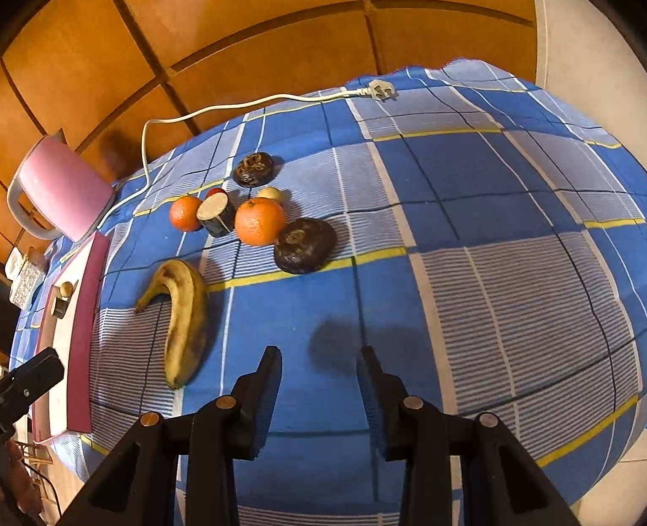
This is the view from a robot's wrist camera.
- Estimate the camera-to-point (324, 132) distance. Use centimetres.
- ~28.9 centimetres
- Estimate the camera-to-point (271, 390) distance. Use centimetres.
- ~8.8 centimetres
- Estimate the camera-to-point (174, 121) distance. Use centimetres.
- ~35.1 centimetres
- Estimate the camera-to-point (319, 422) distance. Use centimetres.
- ~11.9 centimetres
